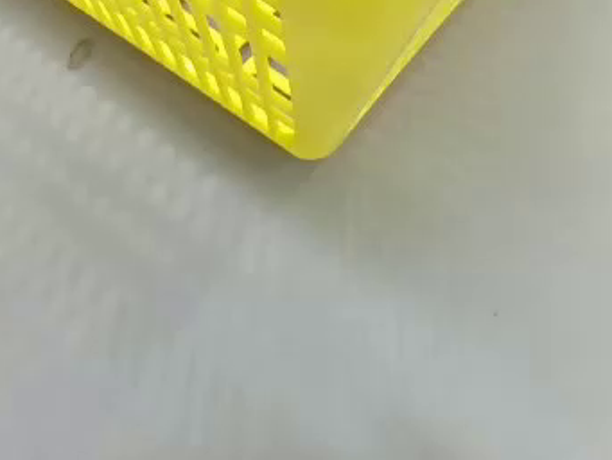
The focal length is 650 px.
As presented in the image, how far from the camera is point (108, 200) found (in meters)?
0.264

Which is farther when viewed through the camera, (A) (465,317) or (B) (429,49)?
(B) (429,49)

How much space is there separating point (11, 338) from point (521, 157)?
0.232 m

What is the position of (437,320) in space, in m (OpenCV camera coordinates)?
(0.053, 0.036, 0.258)

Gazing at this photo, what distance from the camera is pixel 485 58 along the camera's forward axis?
29.4 centimetres

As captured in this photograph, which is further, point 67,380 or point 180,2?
point 67,380

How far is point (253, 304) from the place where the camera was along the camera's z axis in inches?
10.08

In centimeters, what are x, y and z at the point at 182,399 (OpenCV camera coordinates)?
(-4.9, 6.5, 24.4)

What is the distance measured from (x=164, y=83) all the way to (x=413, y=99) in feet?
0.362

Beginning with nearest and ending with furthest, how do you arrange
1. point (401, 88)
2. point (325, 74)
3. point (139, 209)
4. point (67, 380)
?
point (325, 74)
point (67, 380)
point (139, 209)
point (401, 88)

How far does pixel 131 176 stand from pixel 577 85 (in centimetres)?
21.0

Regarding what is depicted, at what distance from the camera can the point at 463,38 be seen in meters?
0.296

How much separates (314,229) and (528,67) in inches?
5.18

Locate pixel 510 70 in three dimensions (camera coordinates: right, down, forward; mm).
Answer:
(95, -77, 293)

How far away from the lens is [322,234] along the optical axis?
0.870ft

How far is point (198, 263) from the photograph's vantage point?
259mm

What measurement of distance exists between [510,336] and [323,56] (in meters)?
0.153

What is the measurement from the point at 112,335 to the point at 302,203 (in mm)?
93

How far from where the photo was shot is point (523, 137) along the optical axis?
28.3 cm

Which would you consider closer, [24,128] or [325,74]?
[325,74]

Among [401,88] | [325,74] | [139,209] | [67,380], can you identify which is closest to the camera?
[325,74]

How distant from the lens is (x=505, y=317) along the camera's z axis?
0.853 ft

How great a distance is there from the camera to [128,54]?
0.931 ft
